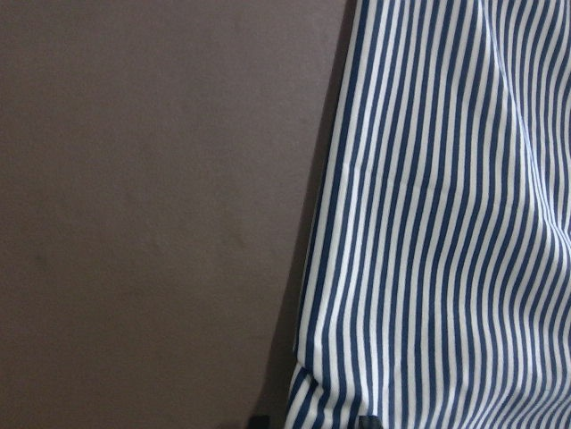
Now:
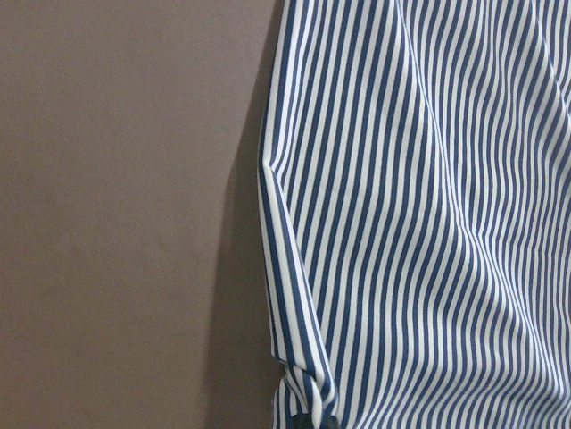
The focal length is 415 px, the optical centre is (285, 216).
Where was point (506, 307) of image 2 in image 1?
out of view
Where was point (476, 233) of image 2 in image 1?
[563, 230]
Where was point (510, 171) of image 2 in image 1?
out of view
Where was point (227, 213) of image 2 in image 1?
[308, 207]
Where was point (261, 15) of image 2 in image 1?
[340, 1]
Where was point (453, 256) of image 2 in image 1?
[542, 255]
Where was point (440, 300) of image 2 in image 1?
[526, 302]
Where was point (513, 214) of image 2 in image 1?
out of view
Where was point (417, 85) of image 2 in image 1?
[500, 71]
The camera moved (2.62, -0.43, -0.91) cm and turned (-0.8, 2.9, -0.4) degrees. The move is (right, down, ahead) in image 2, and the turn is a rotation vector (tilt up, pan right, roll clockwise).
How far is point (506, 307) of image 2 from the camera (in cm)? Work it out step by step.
In image 1: out of view, so can't triangulate
Depth by eye ≈ 22.2 cm
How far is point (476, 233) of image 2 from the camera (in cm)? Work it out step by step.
In image 1: (563, 230)
Lens distortion: small
Without the rotation = (563, 230) rotated by (0.8, -2.9, 0.4) degrees = (533, 226)
Parallax in x = 533 − 476 = 57 px
Pixels from centre = 533 − 285 = 248 px
Depth = (focal length × move right − pixels from centre × move ahead) / parallax = (415 × 2.62 − 248 × (-0.91)) / 57 = (1087.3 − (-225.68)) / 57 = 1312.98 / 57 = 23.0 cm
